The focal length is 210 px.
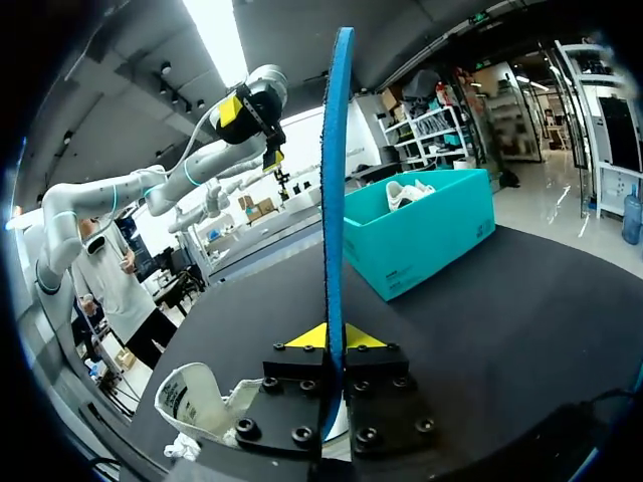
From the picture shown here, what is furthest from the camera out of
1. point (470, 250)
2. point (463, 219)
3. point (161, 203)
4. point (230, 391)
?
point (161, 203)

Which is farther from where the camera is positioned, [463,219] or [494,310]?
[463,219]

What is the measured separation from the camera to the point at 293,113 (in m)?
3.921

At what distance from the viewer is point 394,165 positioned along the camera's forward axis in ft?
10.614

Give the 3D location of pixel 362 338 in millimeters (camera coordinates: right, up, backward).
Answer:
(12, -44, -95)

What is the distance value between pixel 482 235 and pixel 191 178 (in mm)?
742

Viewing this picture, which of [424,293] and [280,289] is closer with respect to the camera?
[424,293]

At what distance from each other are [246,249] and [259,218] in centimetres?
309.5

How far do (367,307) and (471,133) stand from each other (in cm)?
308.3

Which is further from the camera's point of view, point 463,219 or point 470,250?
point 470,250

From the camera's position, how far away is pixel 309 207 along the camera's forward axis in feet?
6.199

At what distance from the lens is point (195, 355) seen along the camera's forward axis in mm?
378

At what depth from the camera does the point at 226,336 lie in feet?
1.371

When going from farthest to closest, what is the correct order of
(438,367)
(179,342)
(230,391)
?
(179,342)
(230,391)
(438,367)

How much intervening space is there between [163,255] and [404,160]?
5750 mm

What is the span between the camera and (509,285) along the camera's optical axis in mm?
233

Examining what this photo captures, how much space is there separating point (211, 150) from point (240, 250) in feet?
3.378

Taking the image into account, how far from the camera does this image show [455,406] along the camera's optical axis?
0.137 m

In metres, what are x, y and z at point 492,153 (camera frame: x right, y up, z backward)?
(2.326, 1.410, -2.299)

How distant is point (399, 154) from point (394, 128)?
0.614 m

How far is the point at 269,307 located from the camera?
1.559ft

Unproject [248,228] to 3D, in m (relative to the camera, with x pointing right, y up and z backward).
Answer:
(-1.847, 0.389, -4.118)

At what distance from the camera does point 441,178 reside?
460 mm
